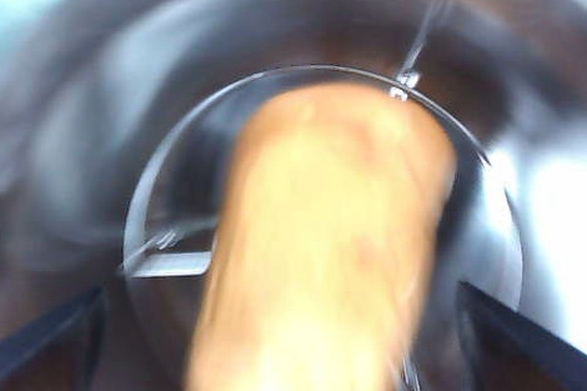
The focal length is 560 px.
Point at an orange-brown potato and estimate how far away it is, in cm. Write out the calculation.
Pixel: (315, 271)
Opposite edges: (212, 257), (424, 305)
Size in the image = √((424 - 212)² + (305 - 257)²) = 217 px
Real size ≈ 4.5 cm
Distance = focal length × real size / size in the image = 560 × 4.5 / 217 = 11.6 cm
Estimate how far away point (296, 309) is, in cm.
11.2
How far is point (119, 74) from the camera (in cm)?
12.9
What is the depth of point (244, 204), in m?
0.116
